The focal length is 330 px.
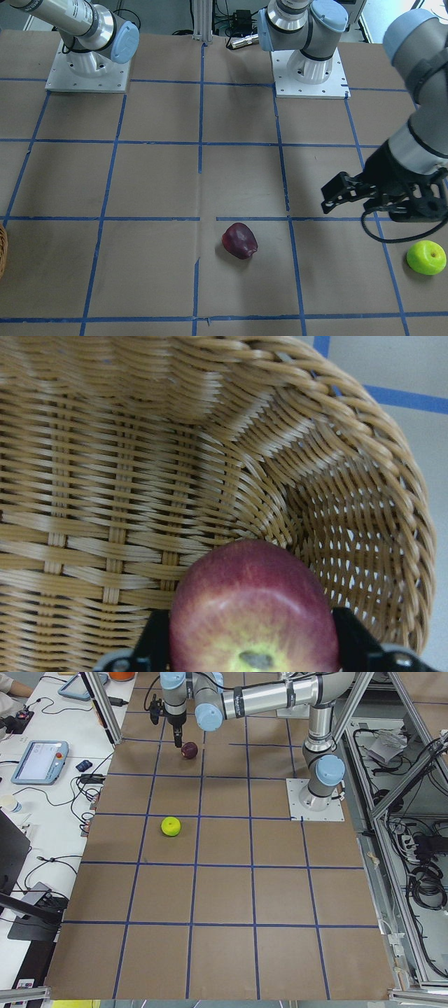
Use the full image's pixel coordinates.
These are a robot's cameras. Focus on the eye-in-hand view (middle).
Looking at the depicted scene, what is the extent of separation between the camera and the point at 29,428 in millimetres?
167

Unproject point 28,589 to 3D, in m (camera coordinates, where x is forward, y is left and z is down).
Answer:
(0.179, 0.109, 0.047)

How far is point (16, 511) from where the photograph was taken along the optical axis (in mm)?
171

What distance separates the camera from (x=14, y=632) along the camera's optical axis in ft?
0.595

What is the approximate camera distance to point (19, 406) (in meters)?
0.165

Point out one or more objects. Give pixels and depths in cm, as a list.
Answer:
- red apple (251, 602): 12.6 cm

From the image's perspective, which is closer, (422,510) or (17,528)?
(422,510)

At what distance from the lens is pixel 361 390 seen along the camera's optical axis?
0.133 meters

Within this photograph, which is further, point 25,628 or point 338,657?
point 25,628

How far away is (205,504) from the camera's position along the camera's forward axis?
18.9 centimetres

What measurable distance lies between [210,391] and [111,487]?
7.6 cm

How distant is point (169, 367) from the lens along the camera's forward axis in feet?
0.458

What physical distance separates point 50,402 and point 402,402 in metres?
0.211

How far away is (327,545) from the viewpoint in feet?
0.639

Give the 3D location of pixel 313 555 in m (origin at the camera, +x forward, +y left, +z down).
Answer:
(0.204, -0.055, 0.032)

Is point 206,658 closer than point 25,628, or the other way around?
point 206,658

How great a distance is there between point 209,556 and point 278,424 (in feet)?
0.236

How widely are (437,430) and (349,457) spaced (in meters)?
0.111
